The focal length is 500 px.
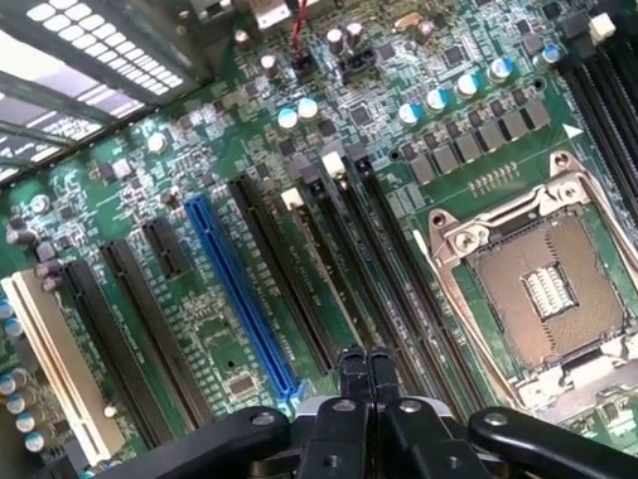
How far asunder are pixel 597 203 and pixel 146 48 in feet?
0.596

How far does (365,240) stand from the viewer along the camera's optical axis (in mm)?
206

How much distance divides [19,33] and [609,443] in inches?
10.05

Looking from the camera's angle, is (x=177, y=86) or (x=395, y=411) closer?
(x=395, y=411)

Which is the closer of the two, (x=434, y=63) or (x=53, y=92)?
(x=53, y=92)

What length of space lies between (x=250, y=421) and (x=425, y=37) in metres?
0.167

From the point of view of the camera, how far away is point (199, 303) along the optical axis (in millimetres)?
216

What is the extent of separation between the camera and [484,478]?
0.080 meters

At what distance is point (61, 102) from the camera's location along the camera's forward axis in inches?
6.70

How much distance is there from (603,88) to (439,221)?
8.5cm

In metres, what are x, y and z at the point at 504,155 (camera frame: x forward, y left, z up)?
(0.204, -0.078, 0.035)

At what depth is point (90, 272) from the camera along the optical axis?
0.709 feet

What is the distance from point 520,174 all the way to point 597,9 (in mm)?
74

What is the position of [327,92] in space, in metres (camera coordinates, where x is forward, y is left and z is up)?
(0.208, -0.004, 0.062)

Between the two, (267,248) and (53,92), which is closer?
(53,92)

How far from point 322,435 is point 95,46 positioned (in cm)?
12.4

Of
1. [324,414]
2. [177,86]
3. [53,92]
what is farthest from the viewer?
[177,86]

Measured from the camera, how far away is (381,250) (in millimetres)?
205

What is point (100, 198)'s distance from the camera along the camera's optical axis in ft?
0.710

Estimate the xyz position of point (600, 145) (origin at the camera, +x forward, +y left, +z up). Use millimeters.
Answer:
(199, -115, 39)

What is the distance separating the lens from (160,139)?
212 mm

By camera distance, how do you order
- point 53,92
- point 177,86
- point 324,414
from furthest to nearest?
point 177,86 > point 53,92 > point 324,414

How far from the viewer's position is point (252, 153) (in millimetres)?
212
